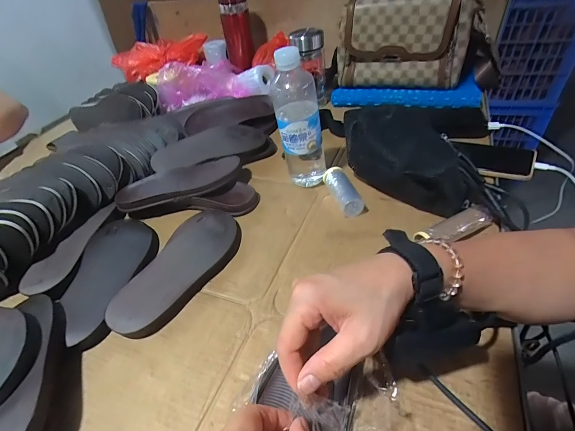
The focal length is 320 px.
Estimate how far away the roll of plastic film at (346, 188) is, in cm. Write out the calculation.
Edges: (329, 168), (359, 215)
True size ~ 8.7 cm
Apparent size = sqrt((359 - 329)**2 + (215 - 168)**2) = 56 px
Depth = focal length * true size / apparent size = 320 * 8.7 / 56 = 49.7 cm
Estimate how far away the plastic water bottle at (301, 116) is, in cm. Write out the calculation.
Edges: (286, 46), (310, 187)
True size ~ 21.7 cm
Apparent size = sqrt((310 - 286)**2 + (187 - 46)**2) = 143 px
Depth = focal length * true size / apparent size = 320 * 21.7 / 143 = 48.6 cm
